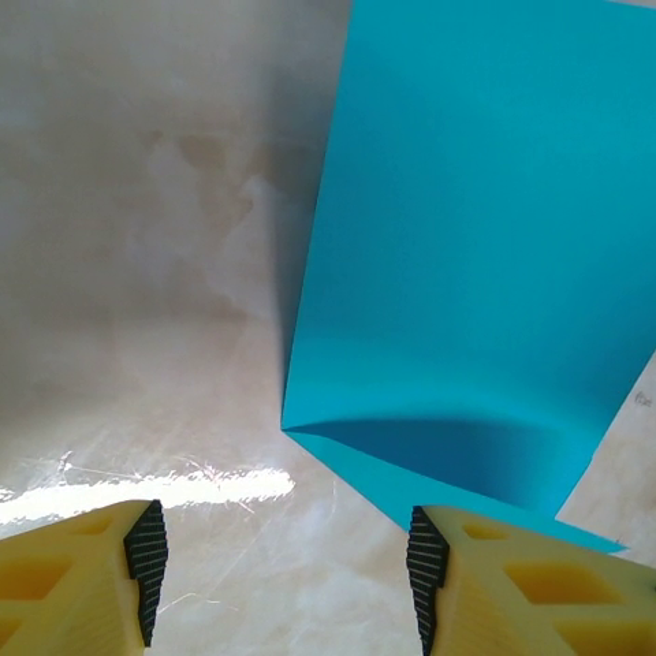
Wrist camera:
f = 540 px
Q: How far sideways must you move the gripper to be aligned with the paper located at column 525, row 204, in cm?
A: 5.0 cm to the right
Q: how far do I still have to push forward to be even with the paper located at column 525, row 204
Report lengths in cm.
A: 4.5 cm
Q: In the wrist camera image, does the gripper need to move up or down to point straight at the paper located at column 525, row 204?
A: up
